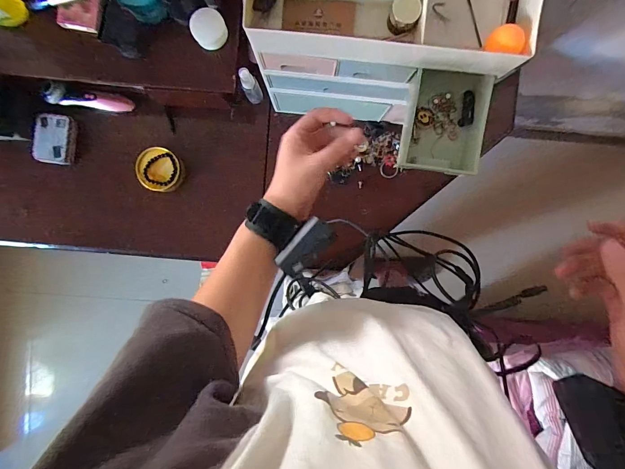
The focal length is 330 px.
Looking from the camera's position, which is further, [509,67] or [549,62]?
[549,62]

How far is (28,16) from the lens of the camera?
55.0 centimetres

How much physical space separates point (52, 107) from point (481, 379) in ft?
2.679

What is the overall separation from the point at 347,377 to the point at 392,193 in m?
0.454

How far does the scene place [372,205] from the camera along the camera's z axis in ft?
2.229

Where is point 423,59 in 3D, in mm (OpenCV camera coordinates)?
(136, -214, 408)

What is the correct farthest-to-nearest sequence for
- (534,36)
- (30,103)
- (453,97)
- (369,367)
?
(30,103)
(453,97)
(534,36)
(369,367)

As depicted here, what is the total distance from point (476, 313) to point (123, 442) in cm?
43.6

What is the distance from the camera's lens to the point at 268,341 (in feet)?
1.344

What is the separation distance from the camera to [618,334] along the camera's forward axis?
24.8 centimetres

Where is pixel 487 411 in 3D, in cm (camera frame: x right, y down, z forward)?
(15.1, 15.3, 28.7)

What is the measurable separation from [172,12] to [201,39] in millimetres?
57

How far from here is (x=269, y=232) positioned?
0.352 metres

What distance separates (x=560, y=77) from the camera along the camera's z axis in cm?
93.3

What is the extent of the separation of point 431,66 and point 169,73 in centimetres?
42.7

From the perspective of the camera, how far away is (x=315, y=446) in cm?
20.1

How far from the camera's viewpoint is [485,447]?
0.813ft

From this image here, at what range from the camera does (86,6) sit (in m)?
0.542

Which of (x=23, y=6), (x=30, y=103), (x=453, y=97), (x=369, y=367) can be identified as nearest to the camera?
(x=369, y=367)

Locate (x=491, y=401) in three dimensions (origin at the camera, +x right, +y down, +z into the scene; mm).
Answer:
(162, 152, 301)

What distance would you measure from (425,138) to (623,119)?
1.036 m

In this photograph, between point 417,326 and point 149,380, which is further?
point 417,326
